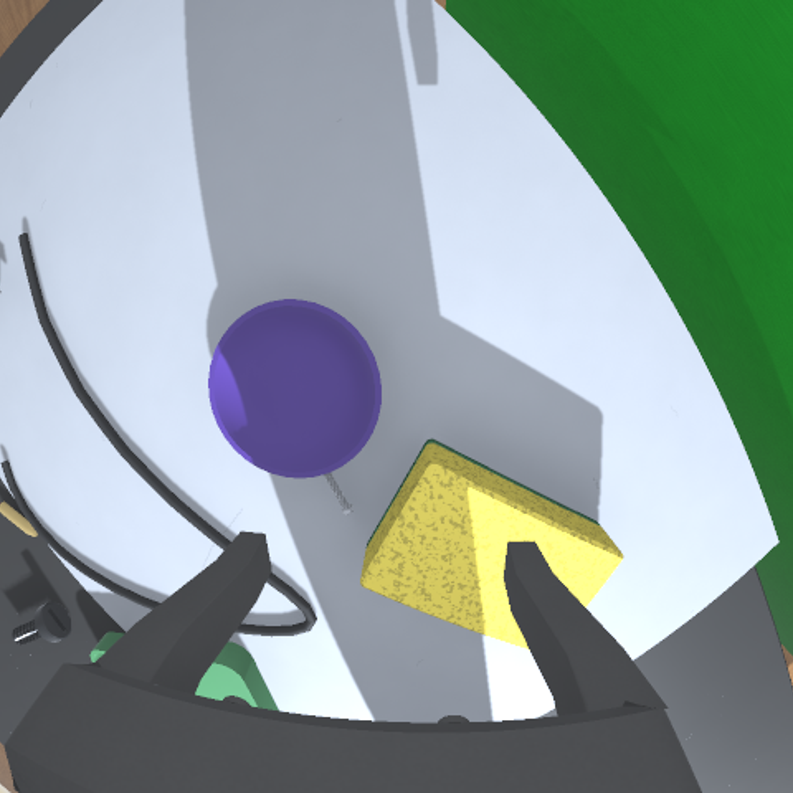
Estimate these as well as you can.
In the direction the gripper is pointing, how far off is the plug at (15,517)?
7.7cm.

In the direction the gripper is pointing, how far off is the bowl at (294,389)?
9.4cm.

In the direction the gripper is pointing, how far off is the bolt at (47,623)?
5.5cm.

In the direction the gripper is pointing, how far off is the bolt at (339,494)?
9.1cm.

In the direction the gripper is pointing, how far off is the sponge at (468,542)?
5.8cm.

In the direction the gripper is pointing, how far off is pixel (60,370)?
9.4cm.

